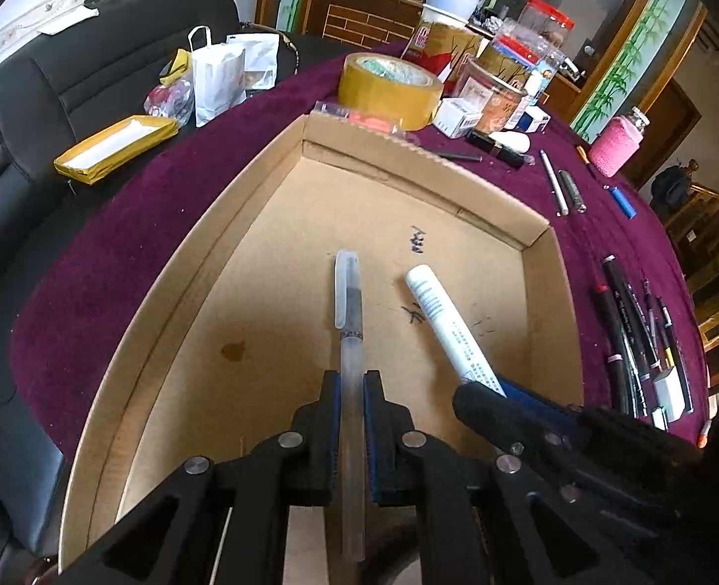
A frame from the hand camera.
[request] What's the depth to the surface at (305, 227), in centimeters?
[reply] It's 17.9 cm away.
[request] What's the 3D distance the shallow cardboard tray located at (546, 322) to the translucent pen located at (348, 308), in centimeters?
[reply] About 13.6 cm.
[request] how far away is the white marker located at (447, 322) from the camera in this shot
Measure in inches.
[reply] Close to 5.7 in.
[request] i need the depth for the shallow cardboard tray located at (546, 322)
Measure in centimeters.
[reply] Roughly 17.7 cm from the viewpoint.
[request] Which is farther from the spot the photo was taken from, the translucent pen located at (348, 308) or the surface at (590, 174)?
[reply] Probably the surface at (590, 174).
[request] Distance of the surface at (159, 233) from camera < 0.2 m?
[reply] yes
